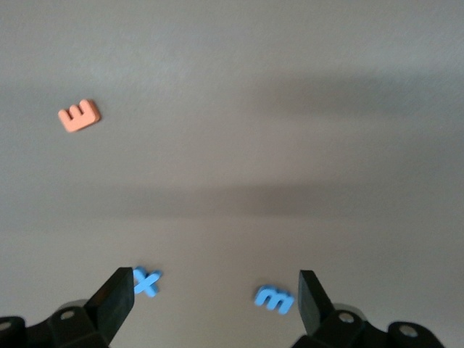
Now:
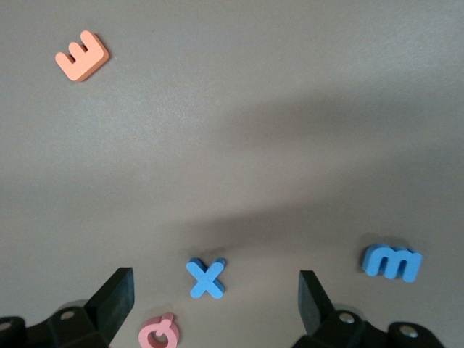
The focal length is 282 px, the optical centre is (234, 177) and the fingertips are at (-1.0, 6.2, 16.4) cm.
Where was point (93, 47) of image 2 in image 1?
[88, 112]
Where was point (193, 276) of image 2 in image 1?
[137, 279]
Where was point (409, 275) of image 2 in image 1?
[282, 310]
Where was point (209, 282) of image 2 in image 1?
[147, 285]
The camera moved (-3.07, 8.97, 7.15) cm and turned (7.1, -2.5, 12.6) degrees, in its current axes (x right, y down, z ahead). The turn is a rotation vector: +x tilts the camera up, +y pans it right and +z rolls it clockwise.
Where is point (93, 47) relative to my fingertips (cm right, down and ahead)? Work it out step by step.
In image 1: (88, 112)
Lens distortion: small
Corrected for the turn = (88, 112) rotated by (-7.1, 2.5, -12.6) degrees = (99, 179)
Parallax in y = 179 − 47 = 132 px
Pixels from centre = 179 − 177 = 2 px
Depth = (focal length × move down − pixels from centre × move ahead) / parallax = (282 × 8.97 − 2 × 7.15) / 132 = (2529.54 − 14.3) / 132 = 2515.24 / 132 = 19.1 cm
Right of the camera ≈ -9.7 cm
Down from the camera ≈ -8.9 cm
From the fingertips = (right, down, depth) − fingertips = (-9.7, -8.9, 19.1) − (-1.0, 6.2, 16.4) = (-8.7, -15.1, 2.7) cm
If I closed now, would that point be between the fingertips? no
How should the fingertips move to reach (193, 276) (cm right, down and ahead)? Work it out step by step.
In image 1: (137, 279)
Lens distortion: small
Corrected for the turn = (137, 279) rotated by (-7.1, 2.5, -12.6) degrees = (175, 337)
Parallax in y = 337 − 276 = 61 px
Pixels from centre = 337 − 177 = 160 px
Depth = (focal length × move down − pixels from centre × move ahead) / parallax = (282 × 8.97 − 160 × 7.15) / 61 = (2529.54 − 1144) / 61 = 1385.54 / 61 = 22.7 cm
Right of the camera = (x − centre x) × depth / focal length = (193 − 234) × 22.7 / 282 = -3.3 cm
Down from the camera = (y − centre y) × depth / focal length = (276 − 177) × 22.7 / 282 = 8.0 cm
From the fingertips = (right, down, depth) − fingertips = (-3.3, 8.0, 22.7) − (-1.0, 6.2, 16.4) = (-2.3, 1.8, 6.3) cm
If I closed now, would that point be between the fingertips? no
